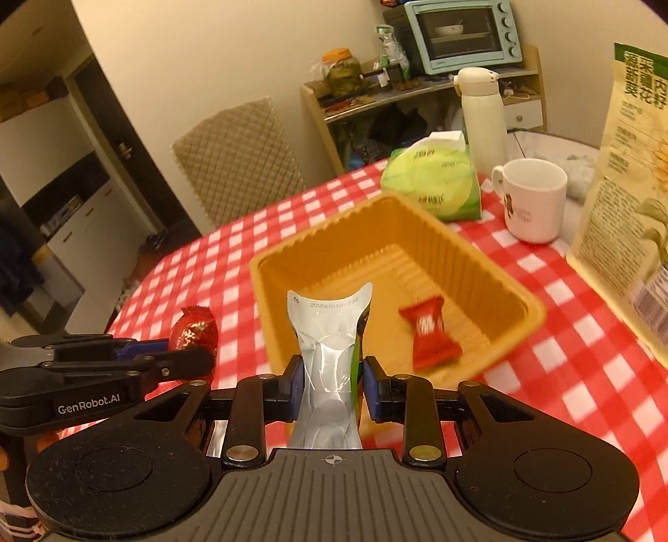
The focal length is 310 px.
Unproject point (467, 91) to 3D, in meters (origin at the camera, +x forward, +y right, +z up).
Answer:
(0.366, 0.199, 0.294)

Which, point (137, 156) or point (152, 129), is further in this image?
point (137, 156)

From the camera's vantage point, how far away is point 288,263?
1.311 ft

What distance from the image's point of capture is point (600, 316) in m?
0.23

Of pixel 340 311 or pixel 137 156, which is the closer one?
pixel 340 311

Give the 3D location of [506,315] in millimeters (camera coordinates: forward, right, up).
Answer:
(238, 148, -23)

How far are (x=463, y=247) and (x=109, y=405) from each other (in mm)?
299

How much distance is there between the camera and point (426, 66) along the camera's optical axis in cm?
86.1

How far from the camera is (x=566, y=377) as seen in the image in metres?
0.21

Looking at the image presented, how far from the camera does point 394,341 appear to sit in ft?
1.03

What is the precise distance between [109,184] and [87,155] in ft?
1.33

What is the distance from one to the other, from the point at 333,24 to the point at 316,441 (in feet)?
4.63

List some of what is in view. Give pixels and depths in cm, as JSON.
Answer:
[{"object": "silver pouch", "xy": [330, 334], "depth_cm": 14.3}]

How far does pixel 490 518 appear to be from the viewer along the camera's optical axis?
1.43 inches

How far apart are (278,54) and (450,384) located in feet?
4.39

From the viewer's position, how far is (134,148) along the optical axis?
2.42 meters

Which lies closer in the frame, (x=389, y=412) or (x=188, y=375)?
(x=389, y=412)

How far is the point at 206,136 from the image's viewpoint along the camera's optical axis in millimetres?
1015
